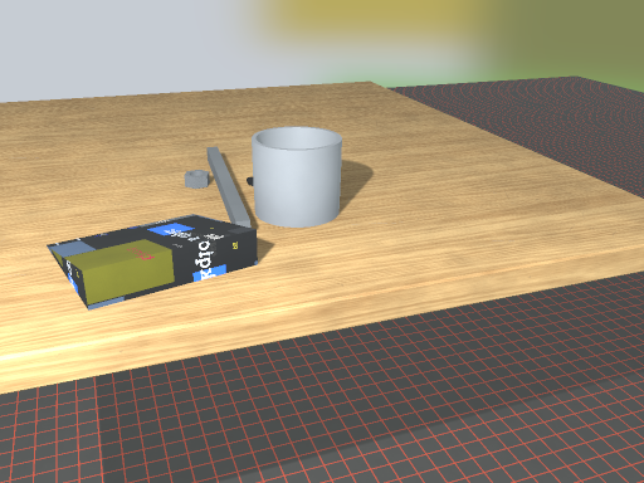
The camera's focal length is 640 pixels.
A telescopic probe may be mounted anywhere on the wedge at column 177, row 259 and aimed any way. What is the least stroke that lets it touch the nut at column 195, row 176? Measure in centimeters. 7.5
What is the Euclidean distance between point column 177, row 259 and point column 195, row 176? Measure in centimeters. 23.3
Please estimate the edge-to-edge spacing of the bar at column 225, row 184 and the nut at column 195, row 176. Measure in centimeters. 0.7
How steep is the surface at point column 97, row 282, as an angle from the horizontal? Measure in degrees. 90
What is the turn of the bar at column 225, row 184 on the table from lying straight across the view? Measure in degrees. 75
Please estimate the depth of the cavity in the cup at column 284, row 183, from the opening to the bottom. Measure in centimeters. 7.6
